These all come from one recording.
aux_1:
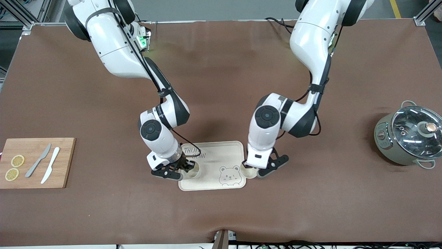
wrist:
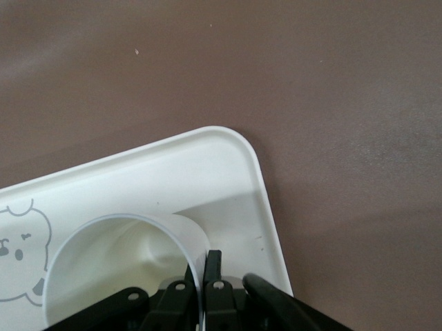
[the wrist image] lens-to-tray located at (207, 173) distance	0.199 meters
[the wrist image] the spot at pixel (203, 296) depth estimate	0.125 meters
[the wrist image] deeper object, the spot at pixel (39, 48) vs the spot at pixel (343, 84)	The spot at pixel (39, 48)
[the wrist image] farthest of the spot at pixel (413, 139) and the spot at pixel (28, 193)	The spot at pixel (28, 193)
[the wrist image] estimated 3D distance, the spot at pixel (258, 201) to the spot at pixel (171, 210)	0.066 meters
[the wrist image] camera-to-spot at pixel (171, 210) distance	0.204 meters
